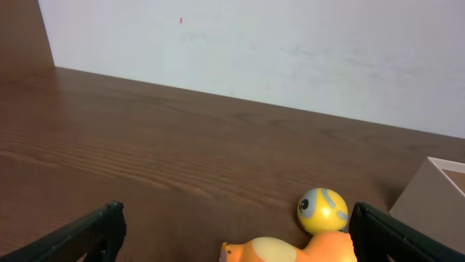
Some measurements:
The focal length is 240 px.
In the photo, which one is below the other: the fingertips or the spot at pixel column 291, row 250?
the spot at pixel column 291, row 250

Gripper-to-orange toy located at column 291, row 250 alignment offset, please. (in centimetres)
5.0 right, 10.8 down

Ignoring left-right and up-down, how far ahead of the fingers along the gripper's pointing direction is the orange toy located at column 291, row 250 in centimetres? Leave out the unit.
6.6

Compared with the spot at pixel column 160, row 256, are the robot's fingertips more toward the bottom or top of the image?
top

